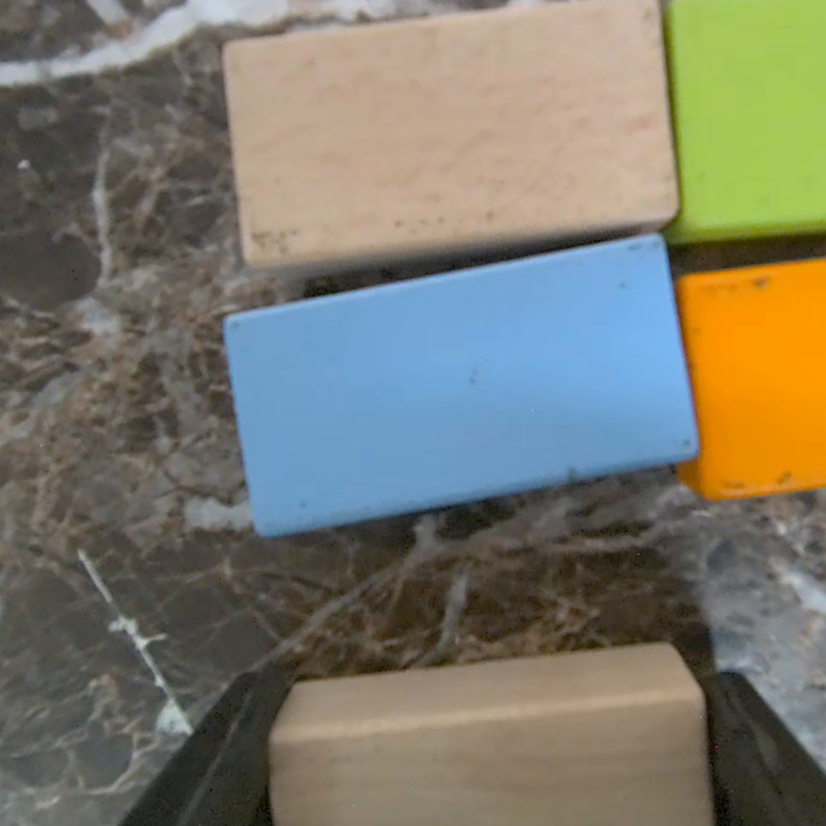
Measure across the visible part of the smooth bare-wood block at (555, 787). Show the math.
Real size ~ 5.8 cm
Endpoints: (272, 809), (708, 776)
Size in the image = sqrt((708 - 272)**2 + (809 - 776)**2) = 437 px
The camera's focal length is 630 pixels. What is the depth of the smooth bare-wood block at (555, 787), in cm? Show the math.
Depth = focal length * real size / size in the image = 630 * 5.8 / 437 = 8.4 cm
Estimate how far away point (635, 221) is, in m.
0.085
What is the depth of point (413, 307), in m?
0.084
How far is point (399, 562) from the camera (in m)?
0.099
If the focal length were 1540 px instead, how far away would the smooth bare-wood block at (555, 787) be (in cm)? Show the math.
Depth = focal length * real size / size in the image = 1540 * 5.8 / 437 = 20.4 cm
